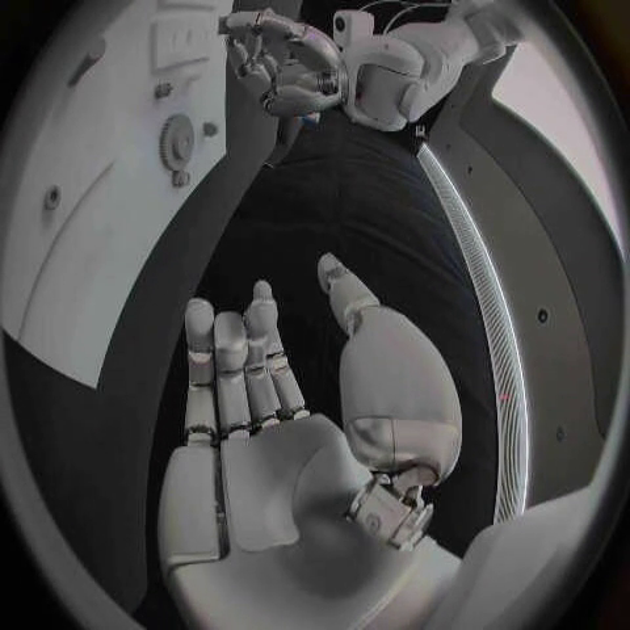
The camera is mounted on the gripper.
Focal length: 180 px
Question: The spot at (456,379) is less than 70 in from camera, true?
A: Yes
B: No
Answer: A

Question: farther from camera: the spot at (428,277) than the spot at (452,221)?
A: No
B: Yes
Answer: A

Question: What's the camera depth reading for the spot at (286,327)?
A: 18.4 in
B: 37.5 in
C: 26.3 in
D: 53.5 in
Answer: C

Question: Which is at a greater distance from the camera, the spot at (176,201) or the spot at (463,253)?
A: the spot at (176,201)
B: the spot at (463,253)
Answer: B

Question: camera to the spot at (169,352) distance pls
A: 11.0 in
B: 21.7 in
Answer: A

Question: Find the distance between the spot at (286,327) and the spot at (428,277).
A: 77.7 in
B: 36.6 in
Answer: B

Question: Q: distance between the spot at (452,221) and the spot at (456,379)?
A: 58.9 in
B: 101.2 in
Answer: A

